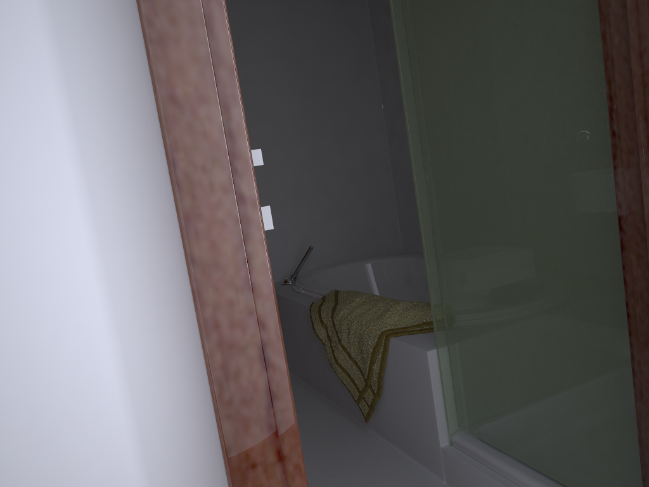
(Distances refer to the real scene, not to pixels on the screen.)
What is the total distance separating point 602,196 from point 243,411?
0.93 meters

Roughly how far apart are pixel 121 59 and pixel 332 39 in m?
3.18

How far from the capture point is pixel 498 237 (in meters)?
1.48

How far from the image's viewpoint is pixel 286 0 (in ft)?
11.1

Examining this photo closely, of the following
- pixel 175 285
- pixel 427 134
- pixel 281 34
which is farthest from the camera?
pixel 281 34

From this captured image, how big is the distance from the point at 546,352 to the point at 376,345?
29.4 inches

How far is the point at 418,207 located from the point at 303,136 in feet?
6.17

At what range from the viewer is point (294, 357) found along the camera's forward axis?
3.02 m

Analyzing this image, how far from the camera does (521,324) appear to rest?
4.80ft

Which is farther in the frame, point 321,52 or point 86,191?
point 321,52

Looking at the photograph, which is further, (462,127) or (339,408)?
(339,408)

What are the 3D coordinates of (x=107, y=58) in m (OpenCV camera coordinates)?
(-0.21, -0.18, 0.55)

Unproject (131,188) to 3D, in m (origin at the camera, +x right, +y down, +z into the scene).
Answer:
(-0.19, -0.06, 0.57)

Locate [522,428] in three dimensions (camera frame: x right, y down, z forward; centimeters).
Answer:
(54, 51, 154)

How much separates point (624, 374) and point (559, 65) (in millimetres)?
674

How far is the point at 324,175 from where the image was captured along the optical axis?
11.6 ft

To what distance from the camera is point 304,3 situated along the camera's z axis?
11.3ft

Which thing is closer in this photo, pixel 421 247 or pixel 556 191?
pixel 556 191

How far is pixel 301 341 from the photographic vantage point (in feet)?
9.40

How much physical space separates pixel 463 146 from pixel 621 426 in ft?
2.56

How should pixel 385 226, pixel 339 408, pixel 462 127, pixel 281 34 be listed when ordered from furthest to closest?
pixel 385 226 → pixel 281 34 → pixel 339 408 → pixel 462 127

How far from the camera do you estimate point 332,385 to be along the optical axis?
2.59 metres

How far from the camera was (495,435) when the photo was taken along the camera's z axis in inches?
65.0
